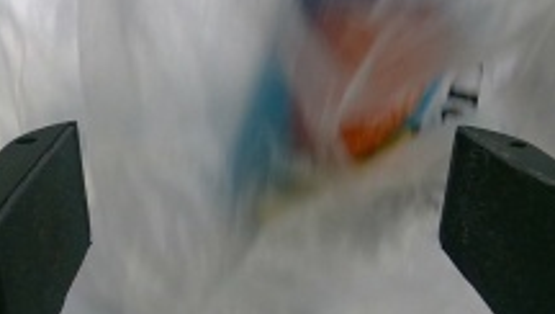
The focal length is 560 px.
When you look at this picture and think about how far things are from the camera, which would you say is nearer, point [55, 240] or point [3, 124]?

Should be point [55, 240].

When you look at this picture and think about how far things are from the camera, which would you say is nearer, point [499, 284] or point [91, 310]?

Should be point [499, 284].

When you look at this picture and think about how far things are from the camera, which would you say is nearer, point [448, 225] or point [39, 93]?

Should be point [448, 225].

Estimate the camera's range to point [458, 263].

Approximately 108 mm.

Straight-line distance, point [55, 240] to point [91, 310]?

126 mm or so.

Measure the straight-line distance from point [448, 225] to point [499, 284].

They're about 20 mm apart.

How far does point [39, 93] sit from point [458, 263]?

My estimate is 192 mm.

